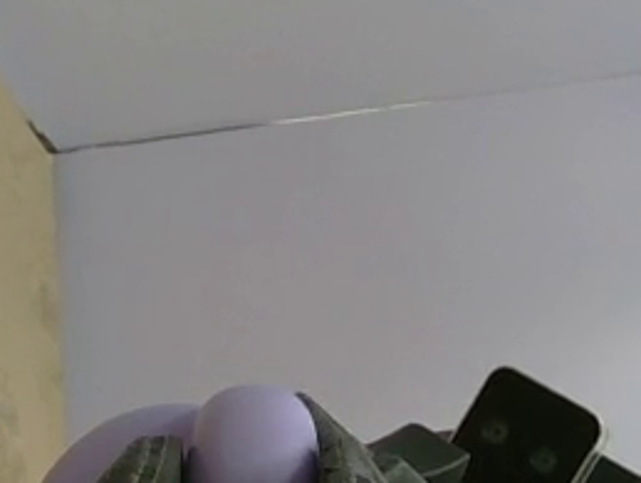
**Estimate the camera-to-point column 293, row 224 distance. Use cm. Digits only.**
87.6

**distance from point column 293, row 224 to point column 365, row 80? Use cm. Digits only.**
14.3

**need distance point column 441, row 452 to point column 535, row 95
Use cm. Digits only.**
69.5

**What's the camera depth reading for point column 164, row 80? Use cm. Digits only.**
82.0

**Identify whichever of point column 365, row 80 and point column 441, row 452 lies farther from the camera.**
point column 365, row 80

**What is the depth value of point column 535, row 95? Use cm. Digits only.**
92.3

